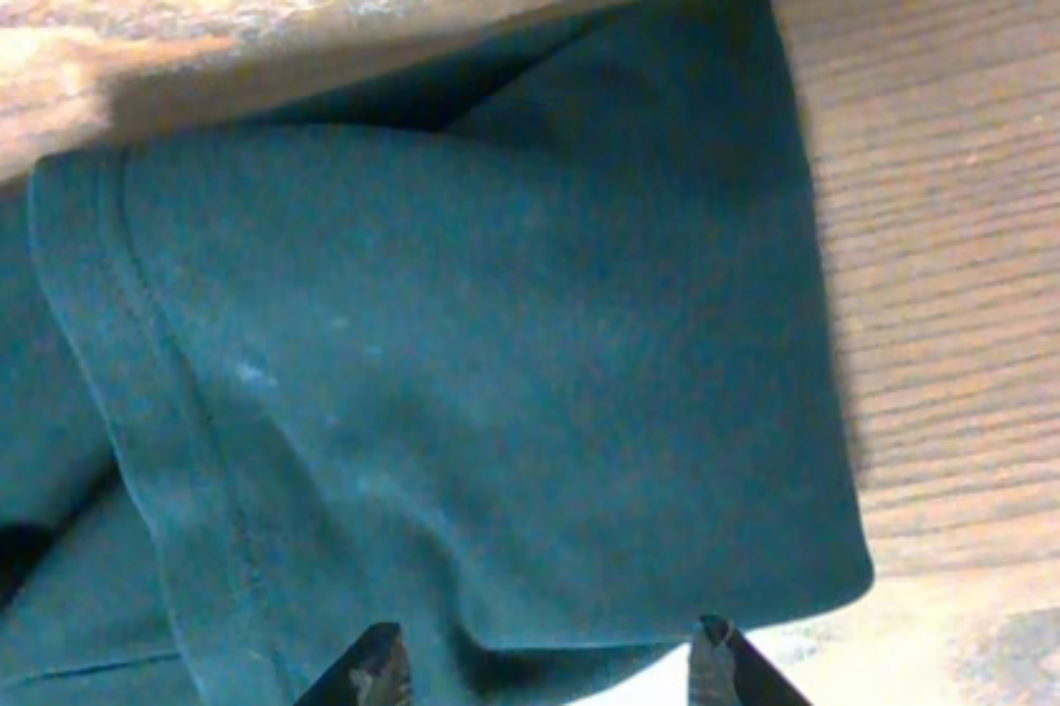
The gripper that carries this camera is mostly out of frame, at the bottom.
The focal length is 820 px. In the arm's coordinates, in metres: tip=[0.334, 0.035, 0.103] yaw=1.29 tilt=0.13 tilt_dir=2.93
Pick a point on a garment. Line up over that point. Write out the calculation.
Garment: pixel (363, 360)
Spot straight below the gripper: (550, 414)
Gap right in the image ≈ -0.041 m
Gap up in the image ≈ 0.013 m
Image right, in the arm's axes = (cos(yaw), sin(yaw)) = (cos(1.29), sin(1.29)) = (0.277, 0.961)
Image up, in the arm's axes = (-sin(yaw), cos(yaw)) = (-0.961, 0.277)
Move = gap right * image right + gap up * image up = -0.041 * (0.277, 0.961) + 0.013 * (-0.961, 0.277) = (-0.024, -0.036) m
Goal = tip + move = (0.334, 0.035) + (-0.024, -0.036) = (0.310, -0.001) m
Distance to move = sqrt((-0.024)^2 + (-0.036)^2) = 0.043 m
Lined up already (within 0.02 m)? 0.043 >= 0.02, so no
